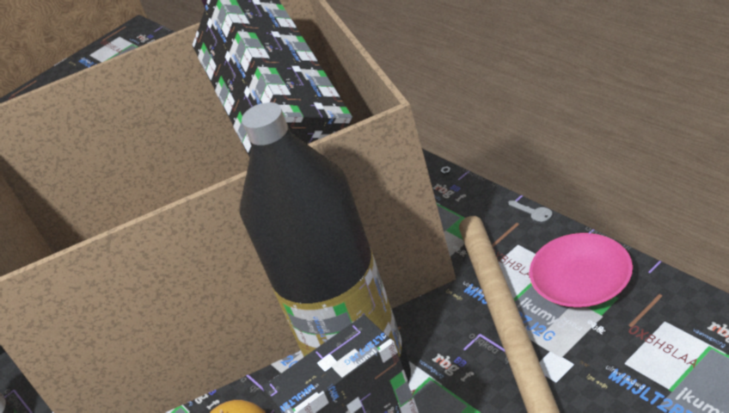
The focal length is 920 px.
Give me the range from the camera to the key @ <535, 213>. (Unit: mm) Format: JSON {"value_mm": 971}
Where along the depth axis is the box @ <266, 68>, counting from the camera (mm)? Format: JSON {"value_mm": 847}
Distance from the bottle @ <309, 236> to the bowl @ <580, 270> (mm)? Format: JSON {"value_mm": 326}
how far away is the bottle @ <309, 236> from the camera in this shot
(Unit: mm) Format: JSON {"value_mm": 691}
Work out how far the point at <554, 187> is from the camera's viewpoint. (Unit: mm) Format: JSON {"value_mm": 2159}
